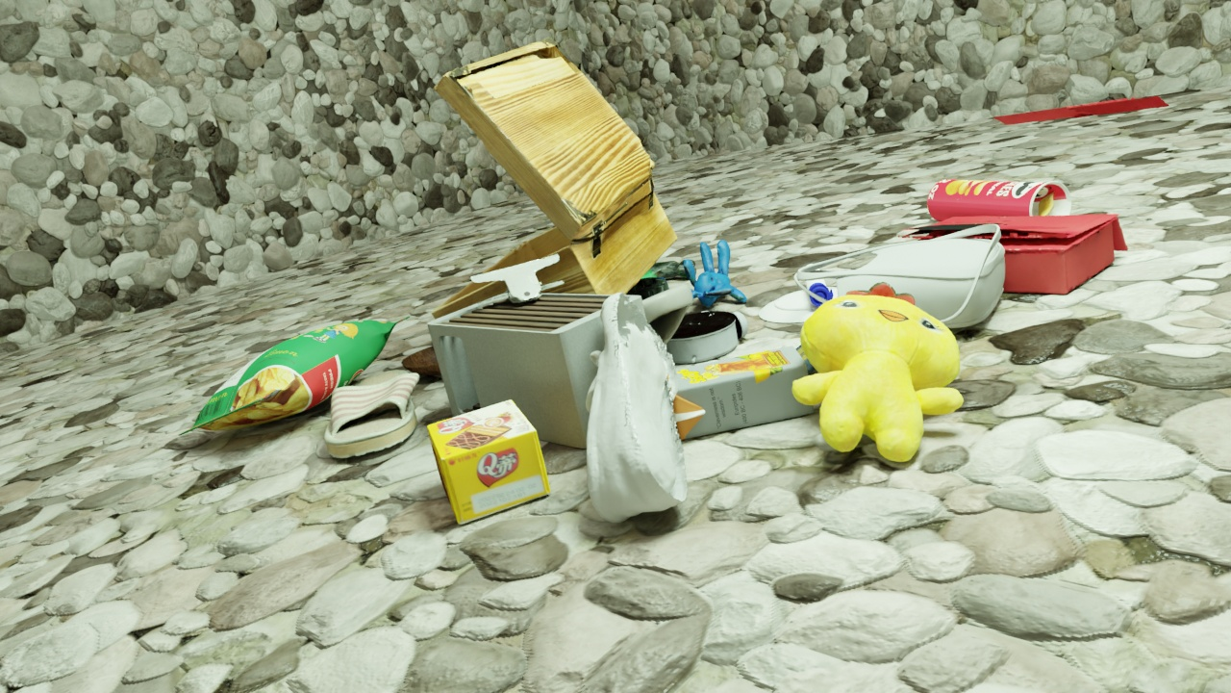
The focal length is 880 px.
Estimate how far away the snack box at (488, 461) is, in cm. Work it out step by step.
Edge pixels: (440, 476), (540, 444)
Actual size ≈ 9.3 cm
Size in pixels = √((540 - 440)² + (476 - 444)²) = 105 px
Distance from the camera = focal length · actual size / size in pixels = 880 · 9.3 / 105 = 77.9 cm
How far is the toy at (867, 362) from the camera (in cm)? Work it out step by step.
Edge pixels: (884, 284), (884, 458)
Actual size ≈ 14.7 cm
Size in pixels = 458 - 284 = 174 px
Distance from the camera = focal length · actual size / size in pixels = 880 · 14.7 / 174 = 74.3 cm
